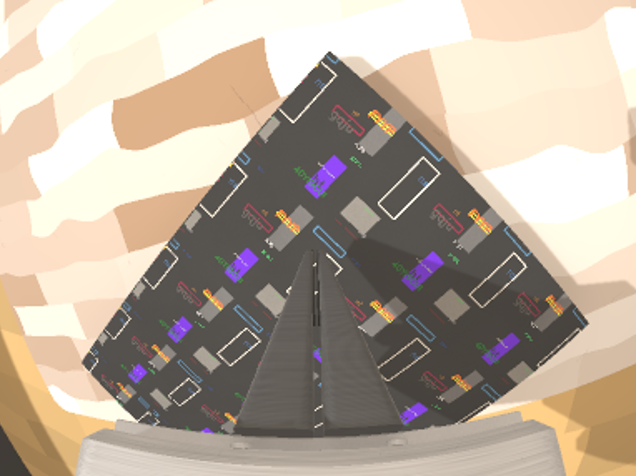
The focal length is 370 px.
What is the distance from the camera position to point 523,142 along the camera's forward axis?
135 millimetres

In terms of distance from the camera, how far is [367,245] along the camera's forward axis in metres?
0.146

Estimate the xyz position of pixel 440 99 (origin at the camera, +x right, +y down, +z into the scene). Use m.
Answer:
(0.050, -0.055, 0.137)

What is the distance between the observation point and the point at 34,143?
0.610 ft

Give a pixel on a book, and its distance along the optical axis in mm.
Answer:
(385, 248), 145 mm

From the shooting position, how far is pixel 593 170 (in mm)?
131

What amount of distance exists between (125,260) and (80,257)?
0.129ft

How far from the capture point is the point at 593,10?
111 mm

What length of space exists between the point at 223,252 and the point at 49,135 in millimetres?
142

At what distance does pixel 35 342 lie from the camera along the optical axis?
0.238 metres

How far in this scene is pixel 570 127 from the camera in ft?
0.422

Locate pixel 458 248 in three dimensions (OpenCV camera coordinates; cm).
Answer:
(5.5, 0.5, 13.9)

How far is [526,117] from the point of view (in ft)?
0.433
